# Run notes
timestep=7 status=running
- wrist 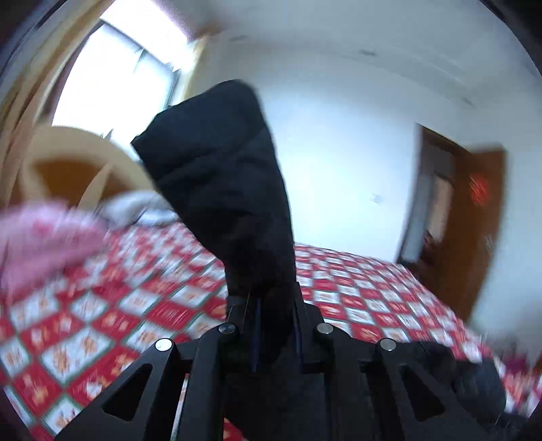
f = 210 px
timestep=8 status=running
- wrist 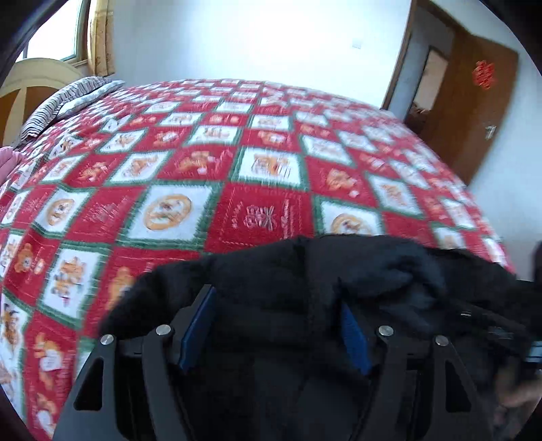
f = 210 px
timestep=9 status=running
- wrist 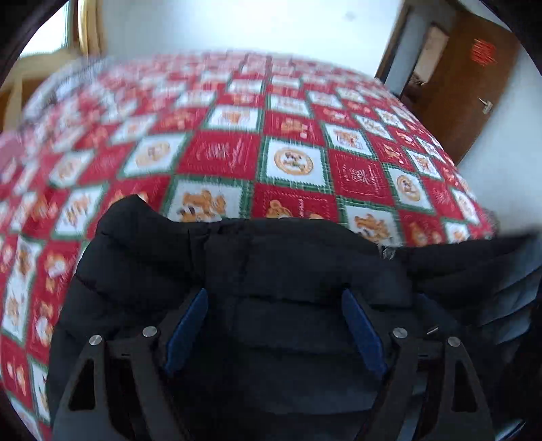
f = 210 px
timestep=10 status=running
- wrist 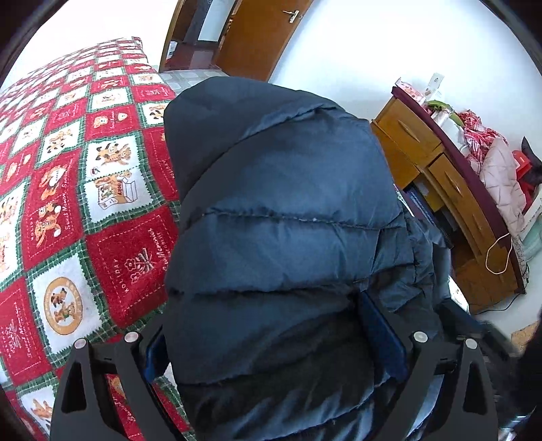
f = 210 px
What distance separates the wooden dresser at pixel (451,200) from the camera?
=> 2.1 ft
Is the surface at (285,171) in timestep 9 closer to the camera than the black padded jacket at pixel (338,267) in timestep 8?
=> no
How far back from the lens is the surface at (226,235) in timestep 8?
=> 0.6 ft
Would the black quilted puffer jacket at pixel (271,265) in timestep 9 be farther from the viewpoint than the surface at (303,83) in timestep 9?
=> no
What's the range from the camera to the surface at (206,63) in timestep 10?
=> 6.3 ft
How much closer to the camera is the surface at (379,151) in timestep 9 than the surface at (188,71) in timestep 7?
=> 3.4 ft
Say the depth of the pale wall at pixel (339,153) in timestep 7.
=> 6.3 ft
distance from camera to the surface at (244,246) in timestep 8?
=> 0.6 ft
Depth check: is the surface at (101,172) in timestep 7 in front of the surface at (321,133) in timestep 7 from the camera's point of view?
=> yes
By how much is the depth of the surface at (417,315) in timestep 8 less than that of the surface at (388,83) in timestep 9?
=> 7.8 ft
